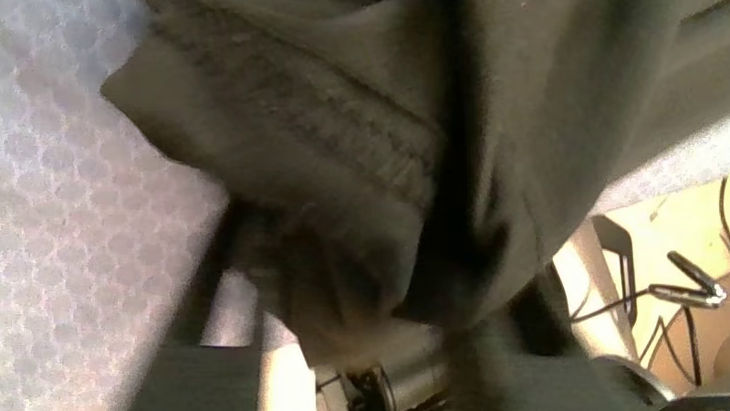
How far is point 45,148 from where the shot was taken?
4.95 inches

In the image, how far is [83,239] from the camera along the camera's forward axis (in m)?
0.140

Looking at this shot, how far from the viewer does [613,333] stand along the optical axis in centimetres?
73.3

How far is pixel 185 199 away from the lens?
0.146 m

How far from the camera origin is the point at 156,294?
0.157 meters

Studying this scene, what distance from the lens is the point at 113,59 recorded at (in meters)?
0.123

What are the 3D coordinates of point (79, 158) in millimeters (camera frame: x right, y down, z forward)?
(-65, -11, 130)

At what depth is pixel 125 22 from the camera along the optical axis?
0.121 m

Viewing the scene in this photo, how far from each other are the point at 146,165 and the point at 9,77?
0.035m

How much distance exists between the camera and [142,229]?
5.71 inches

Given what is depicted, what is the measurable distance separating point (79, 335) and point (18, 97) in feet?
0.224

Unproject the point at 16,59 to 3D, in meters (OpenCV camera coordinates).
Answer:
(-0.073, -0.030, 0.116)

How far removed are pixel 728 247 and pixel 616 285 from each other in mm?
568

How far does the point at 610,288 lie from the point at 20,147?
69.2 centimetres

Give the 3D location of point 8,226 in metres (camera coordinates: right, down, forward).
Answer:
(-0.084, 0.005, 0.132)

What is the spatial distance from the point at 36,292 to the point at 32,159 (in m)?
0.038

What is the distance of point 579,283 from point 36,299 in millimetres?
633

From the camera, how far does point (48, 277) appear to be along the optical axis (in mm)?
143
